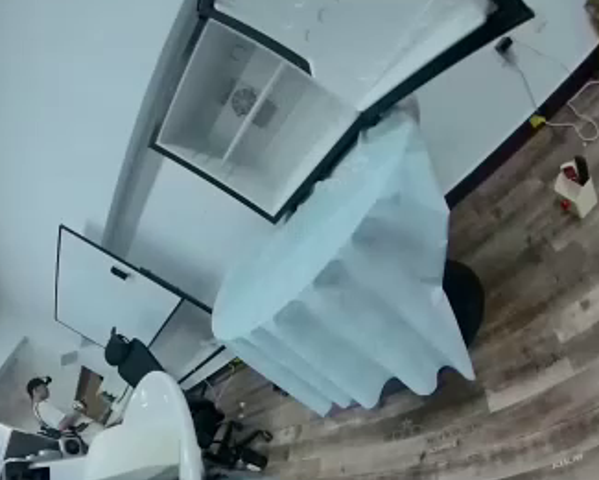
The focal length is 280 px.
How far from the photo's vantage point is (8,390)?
1747 mm

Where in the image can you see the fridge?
(340, 23)

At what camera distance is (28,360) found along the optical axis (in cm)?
199.7

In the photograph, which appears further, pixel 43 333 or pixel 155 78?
pixel 43 333

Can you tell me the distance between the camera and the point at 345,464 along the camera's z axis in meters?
0.92

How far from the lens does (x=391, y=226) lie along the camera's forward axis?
1.748 feet

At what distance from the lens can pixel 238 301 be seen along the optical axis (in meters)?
0.82

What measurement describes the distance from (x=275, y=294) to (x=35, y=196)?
5.944 ft

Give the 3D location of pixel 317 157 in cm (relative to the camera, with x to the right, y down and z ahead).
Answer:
(5.6, -22.7, 82.9)

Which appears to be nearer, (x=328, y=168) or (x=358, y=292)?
(x=358, y=292)

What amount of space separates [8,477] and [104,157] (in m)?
1.54

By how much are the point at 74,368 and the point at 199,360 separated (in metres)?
1.83

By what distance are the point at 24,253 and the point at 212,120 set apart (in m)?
2.01

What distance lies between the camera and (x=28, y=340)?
200.0cm

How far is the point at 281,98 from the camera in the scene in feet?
2.96

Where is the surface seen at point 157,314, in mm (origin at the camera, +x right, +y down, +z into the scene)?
(-918, 467, 1623)

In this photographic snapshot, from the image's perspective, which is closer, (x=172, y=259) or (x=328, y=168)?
(x=328, y=168)

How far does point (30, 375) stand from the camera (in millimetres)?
1964
